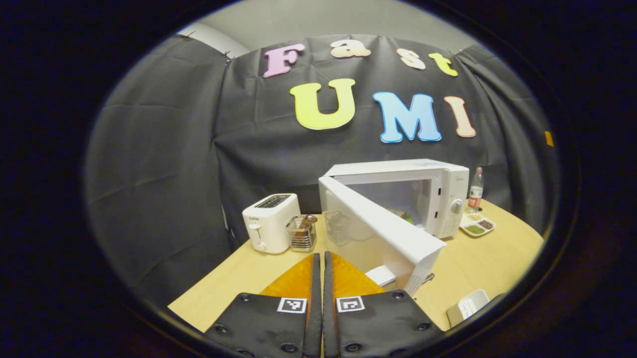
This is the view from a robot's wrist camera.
Weighing the spot at (336, 134) against the spot at (394, 178) for camera distance, the nearer is the spot at (394, 178).
The camera is separated from the spot at (380, 283) by 4.2 inches.
In camera coordinates, the spot at (418, 146) has a depth of 27.7 inches.
